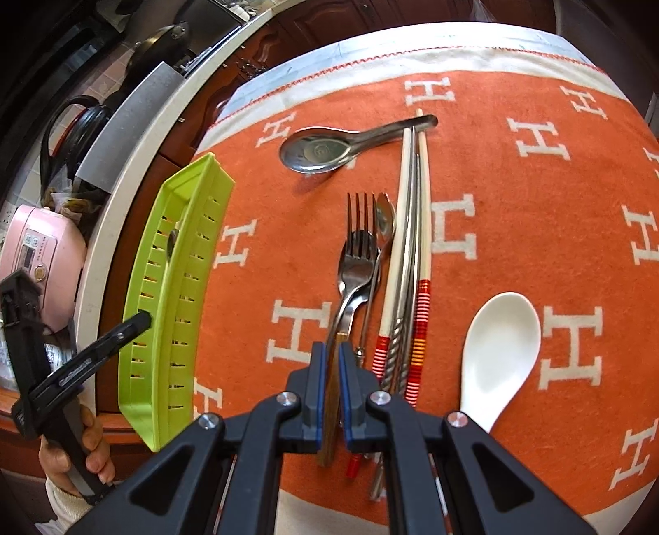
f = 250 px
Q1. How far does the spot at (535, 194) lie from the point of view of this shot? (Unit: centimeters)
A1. approx. 11.3 centimeters

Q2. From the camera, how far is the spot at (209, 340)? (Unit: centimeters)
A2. approx. 20.2 centimeters

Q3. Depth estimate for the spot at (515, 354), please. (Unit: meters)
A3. approx. 0.097 meters

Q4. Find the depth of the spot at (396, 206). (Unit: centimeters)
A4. approx. 15.5 centimeters

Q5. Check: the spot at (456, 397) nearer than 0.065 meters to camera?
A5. no

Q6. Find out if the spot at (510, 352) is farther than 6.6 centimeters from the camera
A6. yes

